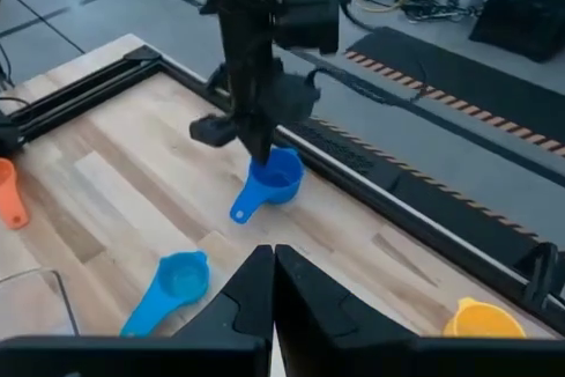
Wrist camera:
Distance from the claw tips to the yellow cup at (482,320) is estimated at 42.5 centimetres.
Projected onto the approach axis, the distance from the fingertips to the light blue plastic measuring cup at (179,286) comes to 31.0 centimetres.
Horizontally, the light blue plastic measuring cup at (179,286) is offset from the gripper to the left.
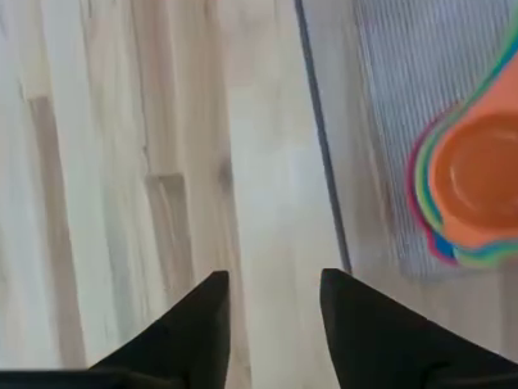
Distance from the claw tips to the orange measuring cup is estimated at 14.9 centimetres.
